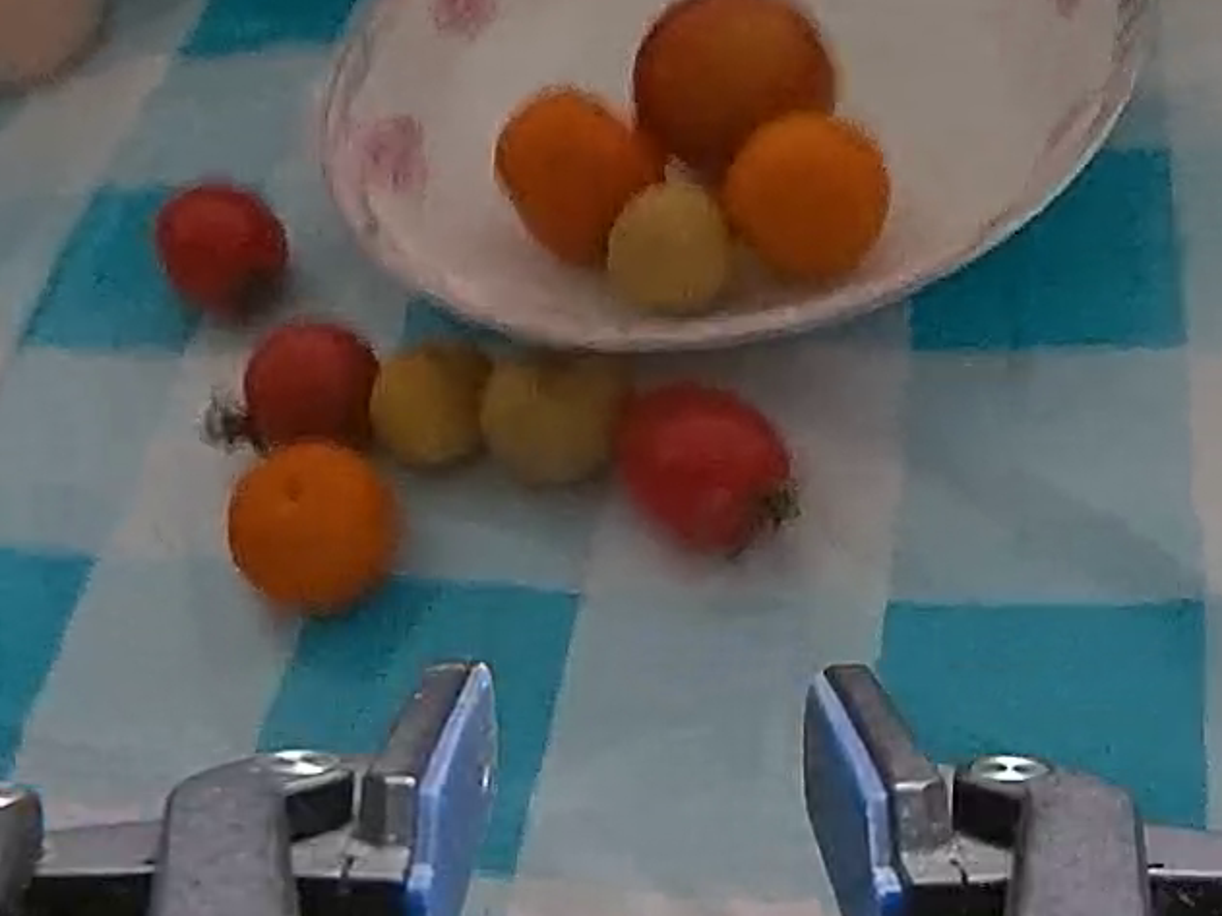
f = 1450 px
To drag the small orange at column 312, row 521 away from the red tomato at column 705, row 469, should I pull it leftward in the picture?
yes
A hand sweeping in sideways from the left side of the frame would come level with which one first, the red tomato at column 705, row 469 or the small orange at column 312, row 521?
the small orange
